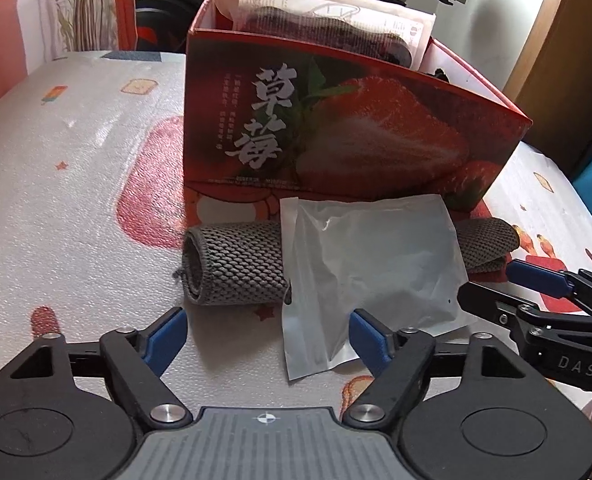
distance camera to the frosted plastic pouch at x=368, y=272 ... 21.3 cm.
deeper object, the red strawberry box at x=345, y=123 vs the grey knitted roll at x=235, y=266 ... The red strawberry box.
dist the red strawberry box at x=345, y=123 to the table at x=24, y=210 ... 26.1 cm.
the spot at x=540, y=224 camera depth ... 37.7 cm.
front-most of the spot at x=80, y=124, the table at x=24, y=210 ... The table at x=24, y=210.
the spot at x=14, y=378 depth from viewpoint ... 5.9 cm.
